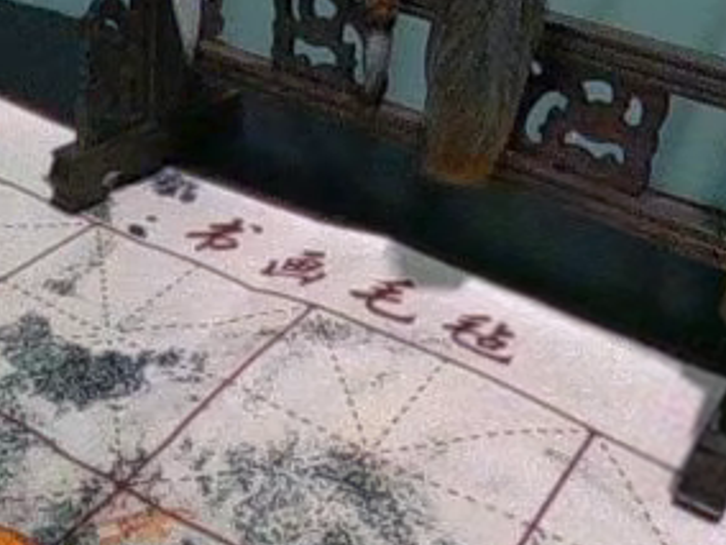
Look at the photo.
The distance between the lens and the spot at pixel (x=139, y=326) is 33.1cm.
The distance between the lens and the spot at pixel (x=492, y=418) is 30.4cm.
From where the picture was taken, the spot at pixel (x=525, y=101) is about 31.8cm away.
